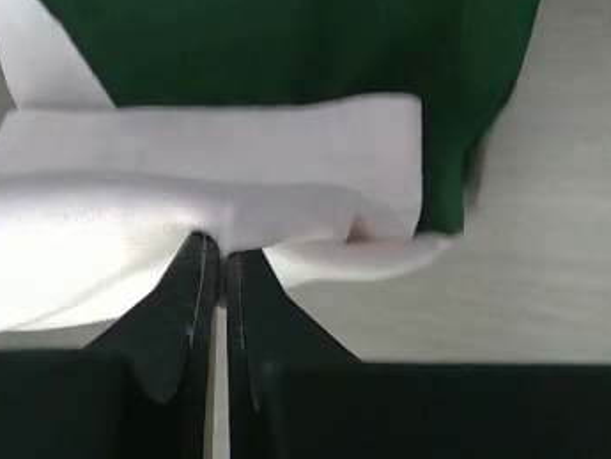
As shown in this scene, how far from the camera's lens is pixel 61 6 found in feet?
1.132

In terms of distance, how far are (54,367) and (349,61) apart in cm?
26.5

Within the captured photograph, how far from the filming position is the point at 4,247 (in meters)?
0.187

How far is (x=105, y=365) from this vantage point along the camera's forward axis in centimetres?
3.9

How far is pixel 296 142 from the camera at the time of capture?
287 mm

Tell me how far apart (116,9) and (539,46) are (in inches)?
7.77

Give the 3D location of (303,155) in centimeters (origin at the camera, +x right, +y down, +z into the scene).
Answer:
(-0.1, -3.1, 28.3)

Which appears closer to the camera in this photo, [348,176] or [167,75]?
[348,176]

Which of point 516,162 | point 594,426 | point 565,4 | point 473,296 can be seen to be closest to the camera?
point 594,426

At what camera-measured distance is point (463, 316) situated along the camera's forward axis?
321 mm

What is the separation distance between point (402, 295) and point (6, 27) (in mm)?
262

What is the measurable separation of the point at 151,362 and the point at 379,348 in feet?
0.909

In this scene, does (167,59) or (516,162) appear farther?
(167,59)

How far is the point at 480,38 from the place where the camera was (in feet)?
0.871

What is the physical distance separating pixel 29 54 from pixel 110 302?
24.6cm

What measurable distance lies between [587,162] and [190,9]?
181 mm

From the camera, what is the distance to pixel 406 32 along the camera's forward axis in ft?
0.894

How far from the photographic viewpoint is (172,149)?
11.97 inches

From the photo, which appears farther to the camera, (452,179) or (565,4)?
(452,179)

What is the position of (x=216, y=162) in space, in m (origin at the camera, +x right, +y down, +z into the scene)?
(-0.038, -0.029, 0.292)

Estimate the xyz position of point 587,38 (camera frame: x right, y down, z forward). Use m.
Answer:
(0.101, -0.069, 0.254)

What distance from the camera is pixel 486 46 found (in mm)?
267

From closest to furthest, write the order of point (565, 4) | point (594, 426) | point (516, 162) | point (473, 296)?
point (594, 426)
point (565, 4)
point (516, 162)
point (473, 296)
